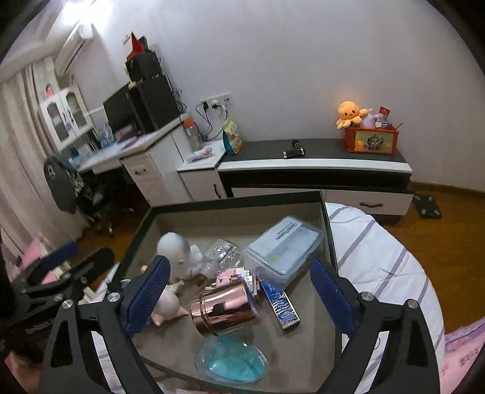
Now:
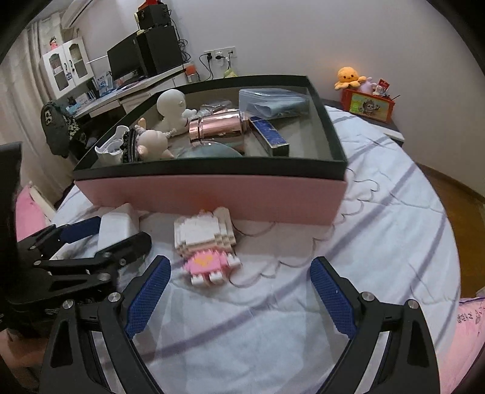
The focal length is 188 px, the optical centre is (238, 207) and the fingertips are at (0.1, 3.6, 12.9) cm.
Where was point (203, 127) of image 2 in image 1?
[209, 309]
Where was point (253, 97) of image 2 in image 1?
[262, 258]
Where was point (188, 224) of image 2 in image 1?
out of view
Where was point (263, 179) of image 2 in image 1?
out of view
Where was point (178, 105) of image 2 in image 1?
[182, 255]
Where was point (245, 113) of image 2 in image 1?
[255, 276]
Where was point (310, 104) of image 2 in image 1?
[324, 243]
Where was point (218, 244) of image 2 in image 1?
out of view
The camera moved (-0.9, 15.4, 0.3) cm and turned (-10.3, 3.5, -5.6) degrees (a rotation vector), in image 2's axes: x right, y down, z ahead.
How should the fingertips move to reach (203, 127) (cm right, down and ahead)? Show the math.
In image 1: (209, 309)
Lens distortion: too large to triangulate
Estimated depth ≈ 16.9 cm
Right of the camera ≈ -3.4 cm
Down from the camera ≈ -7.9 cm
Offset = (right, down, depth) − fingertips = (-3.4, -7.9, 16.9) − (0.1, 3.6, 12.9) = (-3.5, -11.5, 4.0) cm
Between the fingers? no
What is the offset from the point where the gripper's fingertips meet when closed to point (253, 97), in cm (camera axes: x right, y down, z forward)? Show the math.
In image 1: (262, 258)
Lens distortion: too large to triangulate
Estimated depth ≈ 20.7 cm
Right of the camera ≈ 1.9 cm
Down from the camera ≈ -14.0 cm
Offset = (right, down, depth) − fingertips = (1.9, -14.0, 20.7) − (0.1, 3.6, 12.9) = (1.8, -17.6, 7.8) cm
Between the fingers? no
